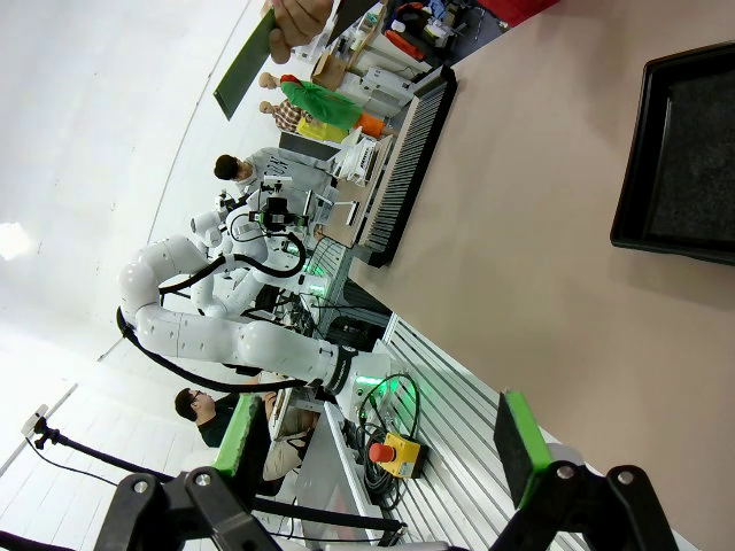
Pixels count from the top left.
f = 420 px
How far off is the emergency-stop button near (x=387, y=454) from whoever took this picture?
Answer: 0.76 m
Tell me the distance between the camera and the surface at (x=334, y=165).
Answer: 3.06 m
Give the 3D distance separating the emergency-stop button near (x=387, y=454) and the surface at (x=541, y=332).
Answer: 0.48 m
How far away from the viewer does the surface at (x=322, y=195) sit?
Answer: 3.06 m
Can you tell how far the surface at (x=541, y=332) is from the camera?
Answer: 0.39 m
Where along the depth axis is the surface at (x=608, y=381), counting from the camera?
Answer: 0.29 m
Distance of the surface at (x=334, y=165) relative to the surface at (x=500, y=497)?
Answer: 2.84 m
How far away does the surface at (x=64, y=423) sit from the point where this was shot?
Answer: 2.77 m
